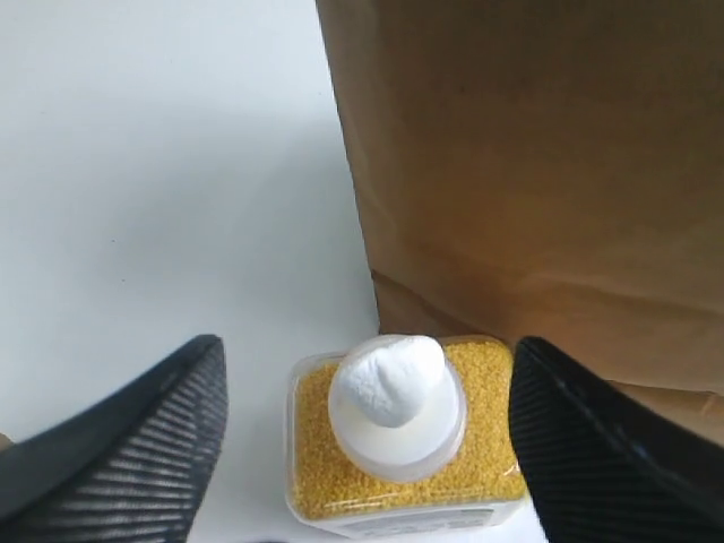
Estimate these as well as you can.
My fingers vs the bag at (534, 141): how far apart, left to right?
Right by 4.3 cm.

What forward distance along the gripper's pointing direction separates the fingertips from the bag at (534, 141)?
4.2 cm.

